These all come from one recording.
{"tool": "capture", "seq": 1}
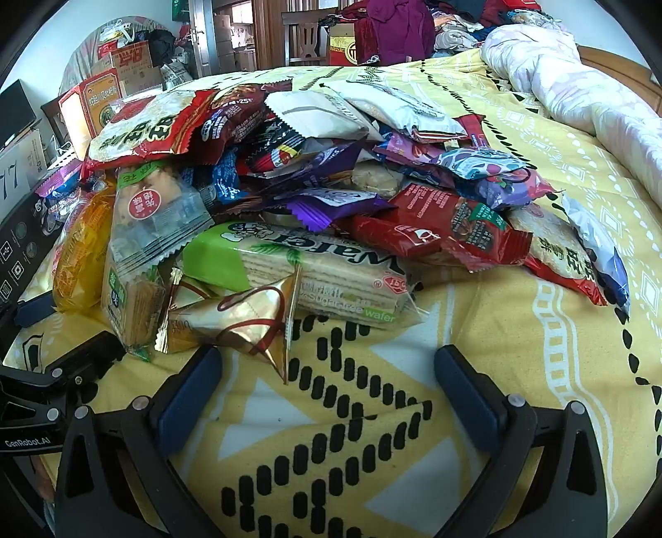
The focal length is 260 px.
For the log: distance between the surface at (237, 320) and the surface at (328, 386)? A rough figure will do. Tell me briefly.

About 4 cm apart.

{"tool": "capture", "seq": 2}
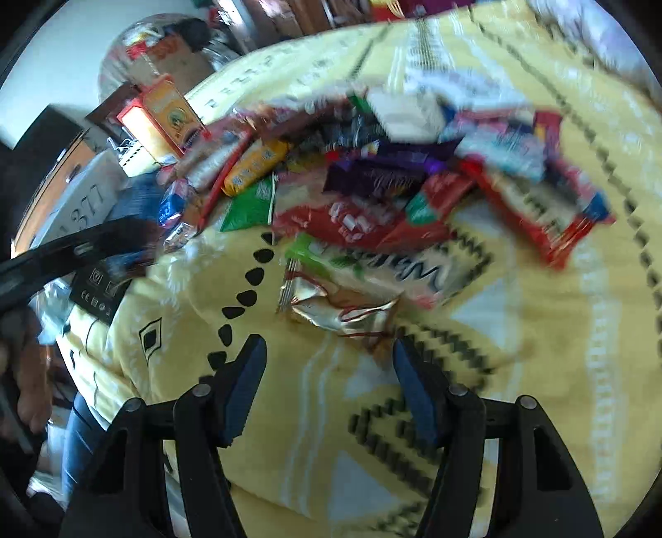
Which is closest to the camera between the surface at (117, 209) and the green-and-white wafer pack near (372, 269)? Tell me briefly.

Closer: the green-and-white wafer pack near (372, 269)

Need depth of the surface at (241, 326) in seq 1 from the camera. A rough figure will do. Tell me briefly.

Maybe 8 cm.

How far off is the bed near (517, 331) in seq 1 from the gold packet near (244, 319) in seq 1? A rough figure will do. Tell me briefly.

Close to 12 cm.

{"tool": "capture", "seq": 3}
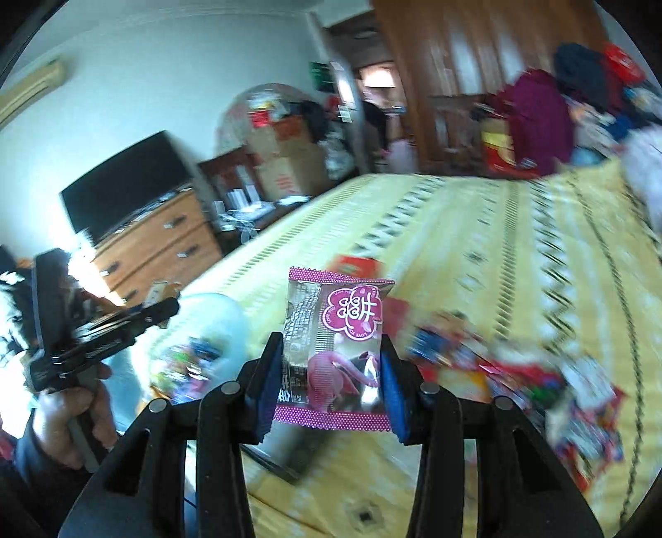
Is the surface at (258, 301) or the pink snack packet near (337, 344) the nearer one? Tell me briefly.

Going with the pink snack packet near (337, 344).

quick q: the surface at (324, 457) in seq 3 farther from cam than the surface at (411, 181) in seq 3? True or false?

False.

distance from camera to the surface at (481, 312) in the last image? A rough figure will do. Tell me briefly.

About 43 cm.

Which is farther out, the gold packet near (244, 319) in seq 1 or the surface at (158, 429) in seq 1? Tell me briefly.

The gold packet near (244, 319) in seq 1, I'd say.

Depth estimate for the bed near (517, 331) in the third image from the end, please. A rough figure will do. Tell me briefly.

The depth is 9 cm.

